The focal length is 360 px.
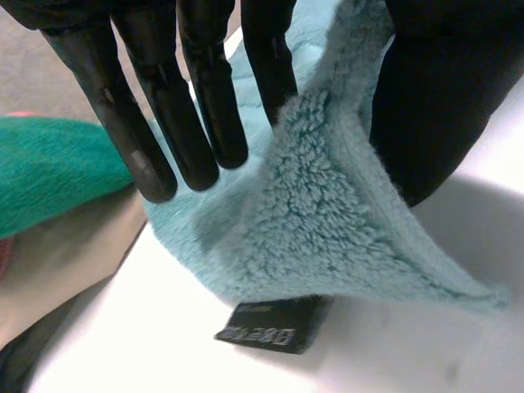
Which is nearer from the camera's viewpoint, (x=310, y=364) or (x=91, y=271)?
(x=310, y=364)

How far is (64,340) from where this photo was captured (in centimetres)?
25.8

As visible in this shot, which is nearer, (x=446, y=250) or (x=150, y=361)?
(x=446, y=250)

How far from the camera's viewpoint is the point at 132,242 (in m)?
0.289

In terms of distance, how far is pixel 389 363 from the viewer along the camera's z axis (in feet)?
0.331

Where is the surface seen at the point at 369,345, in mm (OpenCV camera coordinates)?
(33, 46, 108)

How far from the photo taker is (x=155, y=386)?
0.527 feet

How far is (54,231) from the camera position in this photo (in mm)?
253

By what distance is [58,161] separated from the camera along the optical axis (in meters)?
0.244

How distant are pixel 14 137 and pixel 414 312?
28.9 cm

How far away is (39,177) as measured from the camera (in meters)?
0.217

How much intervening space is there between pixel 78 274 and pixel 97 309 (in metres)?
0.029

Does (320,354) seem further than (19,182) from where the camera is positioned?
No

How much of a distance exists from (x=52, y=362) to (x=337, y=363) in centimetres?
23.2

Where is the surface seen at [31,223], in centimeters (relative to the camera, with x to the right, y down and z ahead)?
(-14.0, 1.7, 21.3)

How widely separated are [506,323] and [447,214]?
40 millimetres

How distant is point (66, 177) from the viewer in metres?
0.235
